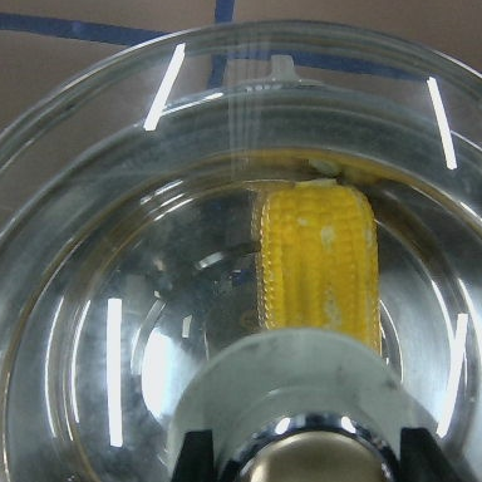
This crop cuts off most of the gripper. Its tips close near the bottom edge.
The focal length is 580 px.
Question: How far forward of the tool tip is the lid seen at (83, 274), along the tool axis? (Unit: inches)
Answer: about 1.9 inches

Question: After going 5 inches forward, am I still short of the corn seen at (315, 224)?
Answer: no

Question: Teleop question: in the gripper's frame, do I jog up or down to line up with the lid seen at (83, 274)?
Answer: up

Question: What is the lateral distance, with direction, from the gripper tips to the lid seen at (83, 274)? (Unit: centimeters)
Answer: 7.5 centimeters to the left

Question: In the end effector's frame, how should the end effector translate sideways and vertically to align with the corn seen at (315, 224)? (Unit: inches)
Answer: 0.3 inches to the right, then 2.4 inches up

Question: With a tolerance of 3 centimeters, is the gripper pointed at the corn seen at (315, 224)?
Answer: no

